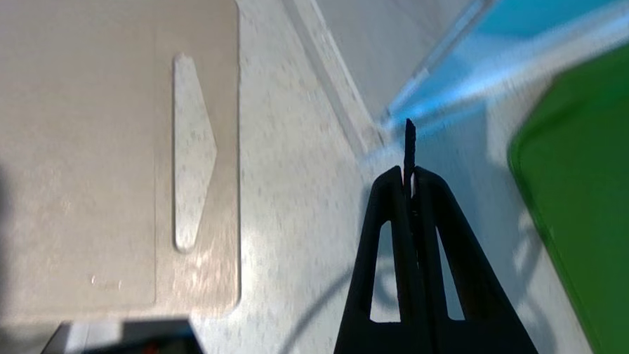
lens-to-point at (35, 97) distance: 36.3 cm.
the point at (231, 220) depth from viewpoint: 36.3 cm.
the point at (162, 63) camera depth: 37.0 cm.
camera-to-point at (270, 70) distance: 37.7 cm.
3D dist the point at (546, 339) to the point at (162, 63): 39.0 cm.
